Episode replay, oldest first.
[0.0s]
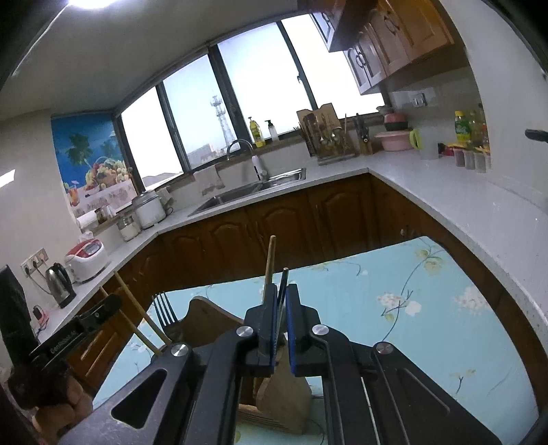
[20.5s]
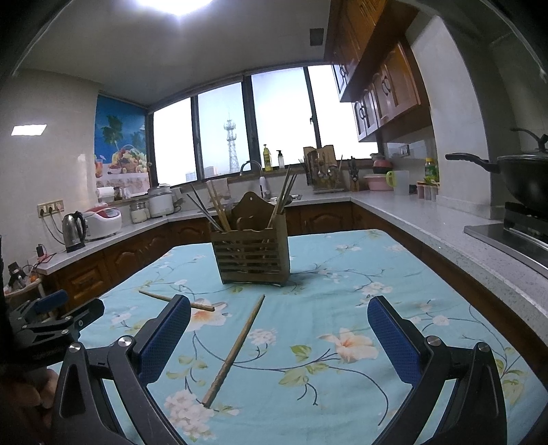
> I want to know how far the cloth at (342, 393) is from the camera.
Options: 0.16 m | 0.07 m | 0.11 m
0.16 m
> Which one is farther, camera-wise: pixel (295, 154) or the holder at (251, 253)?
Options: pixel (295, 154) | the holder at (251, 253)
pixel (295, 154)
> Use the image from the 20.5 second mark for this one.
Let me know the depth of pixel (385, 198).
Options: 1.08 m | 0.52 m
1.08 m
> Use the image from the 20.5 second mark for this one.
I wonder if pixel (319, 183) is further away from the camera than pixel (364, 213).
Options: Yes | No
Yes
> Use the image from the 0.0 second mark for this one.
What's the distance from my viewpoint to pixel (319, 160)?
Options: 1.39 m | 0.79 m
1.39 m
